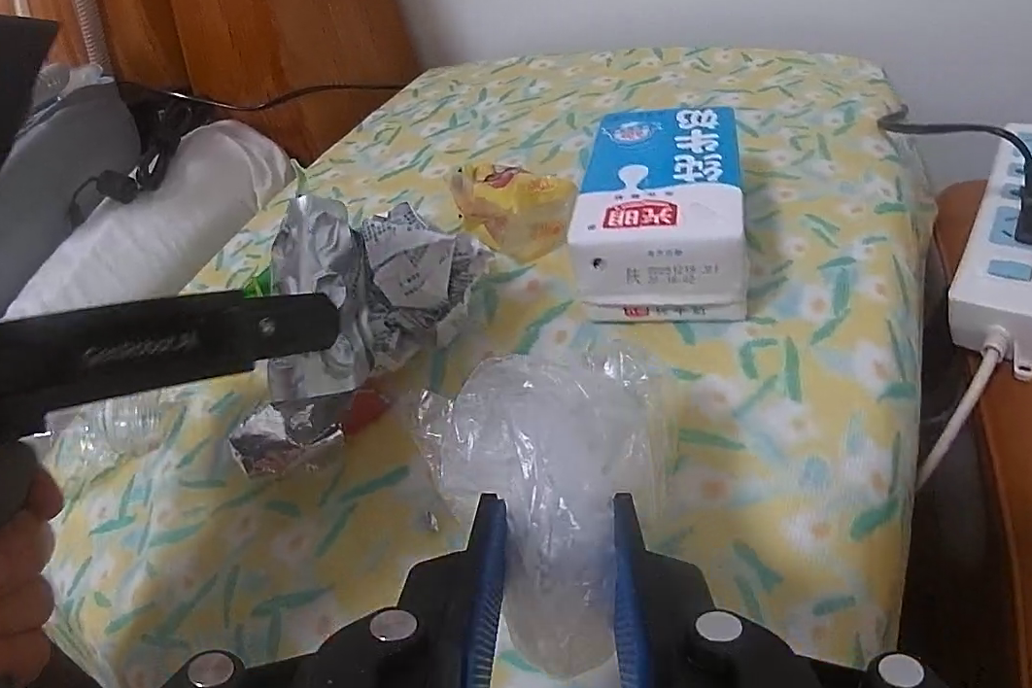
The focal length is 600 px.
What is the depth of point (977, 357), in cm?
23.8
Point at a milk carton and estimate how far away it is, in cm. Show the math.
Location: (654, 239)
Edge pixels: (571, 218), (742, 212)
Span in pixels = √((742 − 571)² + (218 − 212)²) = 171 px
Physical span ≈ 6.1 cm
Distance from the camera = focal length × physical span ÷ span in pixels = 600 × 6.1 ÷ 171 = 21.4 cm
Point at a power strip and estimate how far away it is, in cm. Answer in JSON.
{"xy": [1005, 288], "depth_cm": 22.0}
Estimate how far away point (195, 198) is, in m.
0.371
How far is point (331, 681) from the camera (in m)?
0.062
